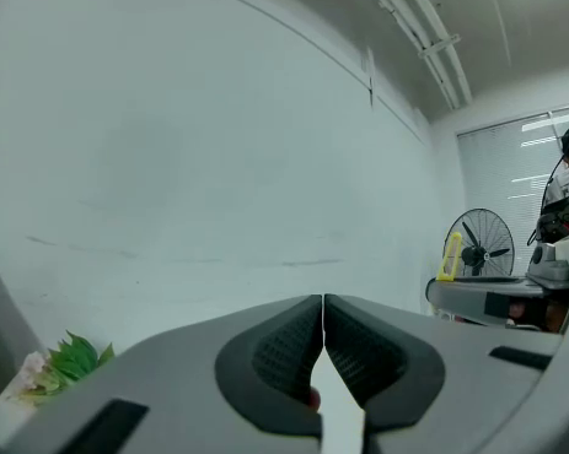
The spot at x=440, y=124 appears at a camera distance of 143.9 centimeters.
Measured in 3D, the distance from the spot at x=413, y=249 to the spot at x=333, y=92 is 129.9 centimeters.
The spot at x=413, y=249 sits 125.5 centimeters from the camera.
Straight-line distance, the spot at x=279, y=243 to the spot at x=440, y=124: 227.2 centimeters.
